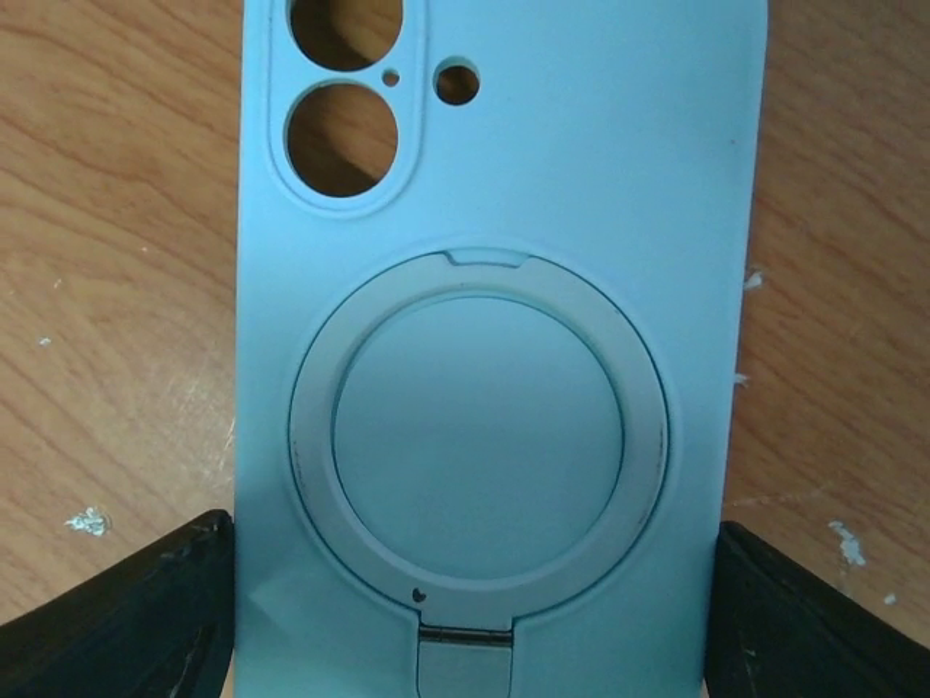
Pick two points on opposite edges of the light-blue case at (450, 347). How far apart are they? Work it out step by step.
Physical size ≈ 7.4 cm
Opposite edges: (238, 346), (735, 350)
Size in pixels = √((735 - 238)² + (350 - 346)²) = 497 px
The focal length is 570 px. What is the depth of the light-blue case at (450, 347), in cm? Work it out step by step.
Depth = focal length · physical size / size in pixels = 570 · 7.4 / 497 = 8.5 cm
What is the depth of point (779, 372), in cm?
9.3
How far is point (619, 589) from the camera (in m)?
0.085
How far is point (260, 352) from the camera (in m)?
0.085
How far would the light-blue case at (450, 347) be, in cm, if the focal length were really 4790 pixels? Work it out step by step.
Depth = focal length · physical size / size in pixels = 4790 · 7.4 / 497 = 71.3 cm
